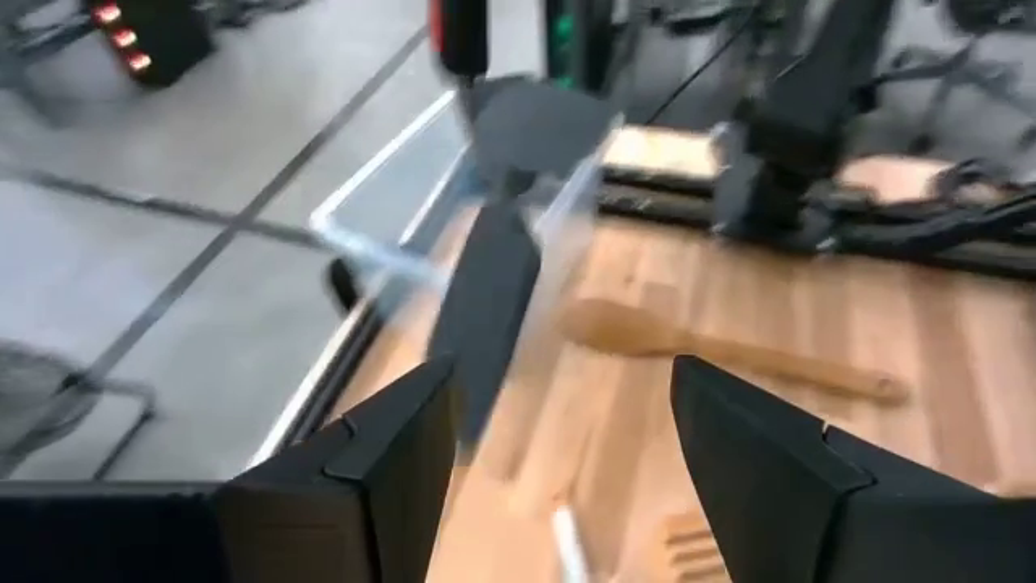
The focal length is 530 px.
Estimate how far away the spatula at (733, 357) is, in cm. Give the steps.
Actual size: about 30.8 cm
Edge pixels: (562, 315), (902, 400)
Size in the image = sqrt((902 - 562)^2 + (400 - 315)^2) = 350 px
Depth = focal length * actual size / size in the image = 530 * 30.8 / 350 = 46.6 cm
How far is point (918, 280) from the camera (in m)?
0.528
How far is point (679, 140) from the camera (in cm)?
71.1
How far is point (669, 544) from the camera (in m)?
0.383
